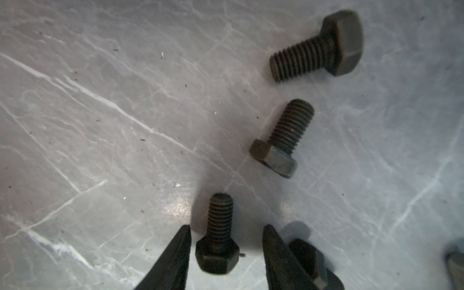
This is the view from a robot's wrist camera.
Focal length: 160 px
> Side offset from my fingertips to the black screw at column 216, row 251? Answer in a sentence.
Laterally, the black screw at column 216, row 251 lies away from the gripper tips by 4 millimeters left.
